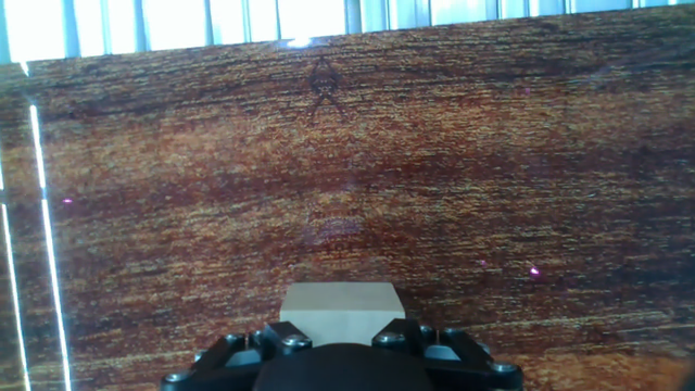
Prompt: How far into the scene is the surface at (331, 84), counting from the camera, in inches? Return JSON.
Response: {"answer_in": 11.0}

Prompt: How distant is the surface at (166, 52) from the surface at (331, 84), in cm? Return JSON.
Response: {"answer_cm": 9.5}

